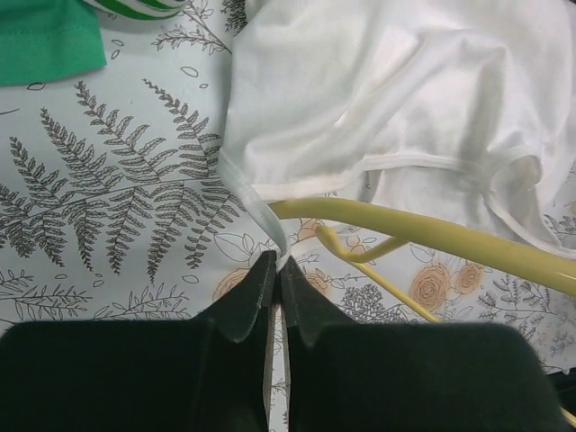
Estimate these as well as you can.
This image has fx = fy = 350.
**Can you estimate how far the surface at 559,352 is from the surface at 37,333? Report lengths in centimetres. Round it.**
47 cm

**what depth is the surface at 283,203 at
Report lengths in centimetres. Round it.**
16 cm

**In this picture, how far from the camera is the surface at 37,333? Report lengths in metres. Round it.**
0.03 m

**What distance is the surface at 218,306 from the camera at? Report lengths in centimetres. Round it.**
9 cm

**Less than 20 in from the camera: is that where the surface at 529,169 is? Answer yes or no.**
yes

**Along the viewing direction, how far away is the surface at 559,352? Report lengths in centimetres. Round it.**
36 cm

